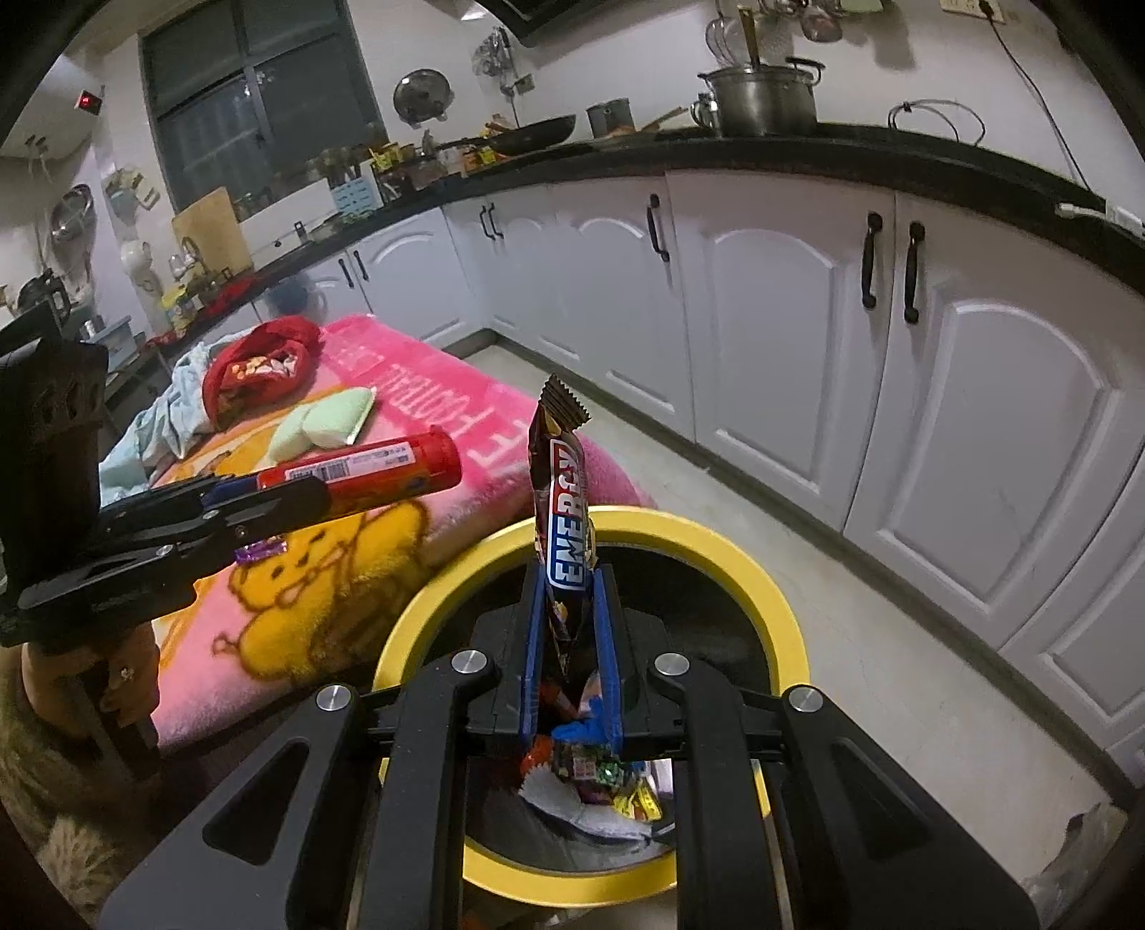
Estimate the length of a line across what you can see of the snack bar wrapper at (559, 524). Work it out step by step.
True span ≈ 1.6 cm
Edge pixels: (536, 525), (590, 523)
Apparent span = √((590 − 536)² + (525 − 523)²) = 54 px
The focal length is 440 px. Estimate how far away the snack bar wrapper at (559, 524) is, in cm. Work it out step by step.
Distance = focal length × true span / apparent span = 440 × 1.6 / 54 = 13.0 cm
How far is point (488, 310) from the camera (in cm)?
170.4
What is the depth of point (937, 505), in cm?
46.8
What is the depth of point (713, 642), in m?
0.288
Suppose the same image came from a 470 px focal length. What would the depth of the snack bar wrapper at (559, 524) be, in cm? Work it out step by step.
Distance = focal length × true span / apparent span = 470 × 1.6 / 54 = 13.9 cm
